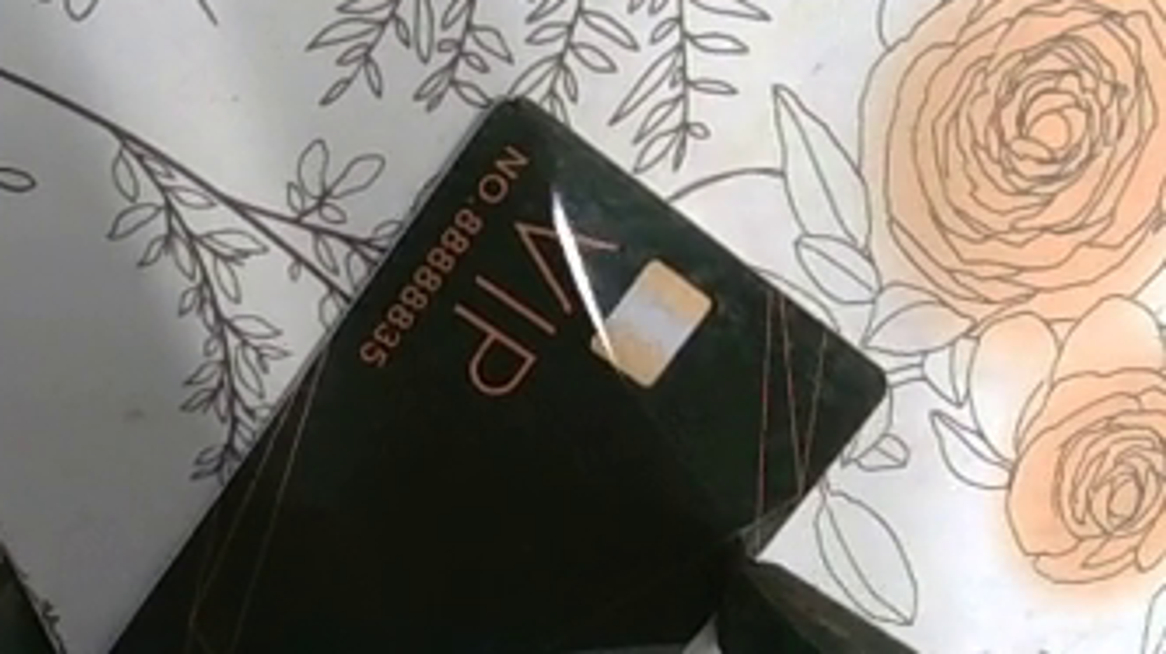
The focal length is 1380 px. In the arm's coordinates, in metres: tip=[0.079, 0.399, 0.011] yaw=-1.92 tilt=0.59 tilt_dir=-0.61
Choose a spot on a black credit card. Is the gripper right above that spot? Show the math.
Black credit card: pixel (477, 533)
Going straight down, the gripper lands at: (383, 598)
Gap right in the picture ~ 0.008 m
Gap up in the picture ~ 0.009 m
Picture right, in the arm's axes = (cos(yaw), sin(yaw)) = (cos(-1.92), sin(-1.92)) = (-0.342, -0.940)
Picture up, in the arm's axes = (-sin(yaw), cos(yaw)) = (0.940, -0.342)
Move = gap right * picture right + gap up * picture up = 0.008 * (-0.342, -0.940) + 0.009 * (0.940, -0.342) = (0.006, -0.011) m
Target = tip + move = (0.079, 0.399) + (0.006, -0.011) = (0.085, 0.388) m
Length of the move = sqrt(0.006**2 + (-0.011)**2) = 0.013 m
Lined up (within 0.02 m)? 0.013 < 0.02, so yes
